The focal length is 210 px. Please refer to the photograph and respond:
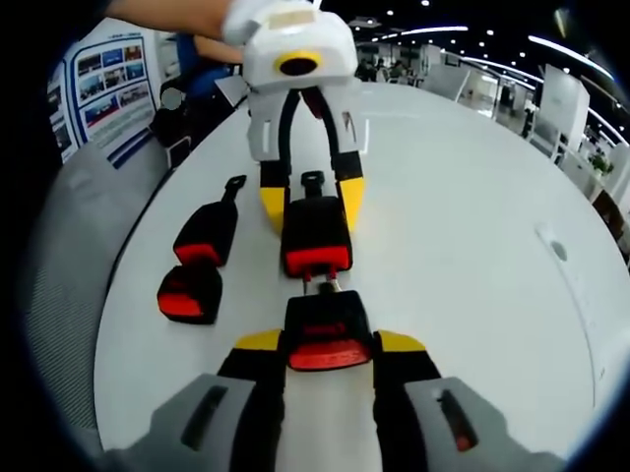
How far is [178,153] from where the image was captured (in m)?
1.36

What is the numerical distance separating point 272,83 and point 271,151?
0.181 feet

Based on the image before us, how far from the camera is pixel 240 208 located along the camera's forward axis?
0.23 metres

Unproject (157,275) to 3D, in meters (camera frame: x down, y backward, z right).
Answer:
(0.038, -0.168, -0.178)

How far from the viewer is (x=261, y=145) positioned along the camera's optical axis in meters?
0.14

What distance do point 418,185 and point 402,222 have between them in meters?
0.08

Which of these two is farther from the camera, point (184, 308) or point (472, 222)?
point (472, 222)

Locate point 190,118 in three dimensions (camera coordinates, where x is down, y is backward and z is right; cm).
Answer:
(-74.8, -91.4, -81.2)

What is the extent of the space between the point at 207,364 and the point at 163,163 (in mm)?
2003

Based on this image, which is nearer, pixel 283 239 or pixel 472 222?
pixel 283 239

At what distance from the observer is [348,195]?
0.16 m

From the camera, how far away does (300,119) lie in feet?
1.51

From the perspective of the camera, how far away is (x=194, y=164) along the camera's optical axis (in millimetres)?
347

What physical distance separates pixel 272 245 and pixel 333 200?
0.07 metres

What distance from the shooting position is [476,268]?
5.86 inches

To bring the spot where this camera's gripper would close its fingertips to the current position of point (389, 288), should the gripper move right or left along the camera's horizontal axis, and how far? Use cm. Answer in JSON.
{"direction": "right", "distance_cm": 4.6}

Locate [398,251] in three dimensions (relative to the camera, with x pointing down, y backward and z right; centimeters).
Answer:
(0.9, -17.1, 6.4)

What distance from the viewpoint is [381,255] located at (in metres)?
0.17

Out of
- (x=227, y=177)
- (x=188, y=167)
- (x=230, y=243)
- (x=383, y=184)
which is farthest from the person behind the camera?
(x=188, y=167)

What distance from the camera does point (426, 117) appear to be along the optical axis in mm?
473

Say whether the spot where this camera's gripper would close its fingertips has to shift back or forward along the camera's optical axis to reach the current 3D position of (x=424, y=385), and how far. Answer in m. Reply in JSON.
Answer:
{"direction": "back", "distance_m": 0.075}

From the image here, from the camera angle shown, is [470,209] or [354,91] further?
[470,209]

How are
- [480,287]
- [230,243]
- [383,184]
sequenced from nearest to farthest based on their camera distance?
1. [480,287]
2. [230,243]
3. [383,184]

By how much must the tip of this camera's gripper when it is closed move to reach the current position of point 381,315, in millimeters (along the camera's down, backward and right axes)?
(-10, -9, 37)

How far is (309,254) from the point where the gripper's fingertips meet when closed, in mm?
56

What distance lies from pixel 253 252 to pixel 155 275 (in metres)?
0.12

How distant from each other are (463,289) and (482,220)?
4.18 inches
